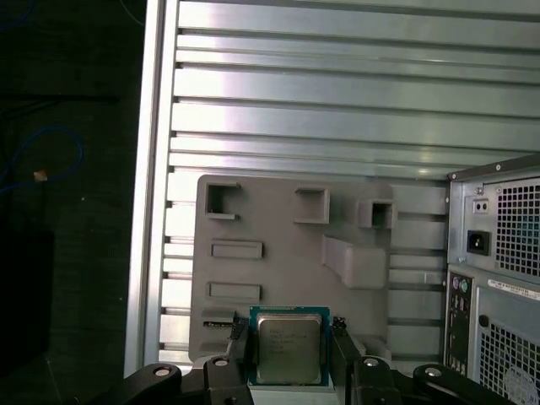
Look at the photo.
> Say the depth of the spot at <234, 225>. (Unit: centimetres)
36.9 centimetres
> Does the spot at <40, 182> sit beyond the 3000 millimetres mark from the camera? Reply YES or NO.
NO
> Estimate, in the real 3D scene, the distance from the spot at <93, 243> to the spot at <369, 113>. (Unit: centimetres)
113.7 centimetres
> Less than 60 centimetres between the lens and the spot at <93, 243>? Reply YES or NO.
NO
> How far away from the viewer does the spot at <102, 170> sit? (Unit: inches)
47.5 inches
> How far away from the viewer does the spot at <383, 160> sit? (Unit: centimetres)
38.0 centimetres
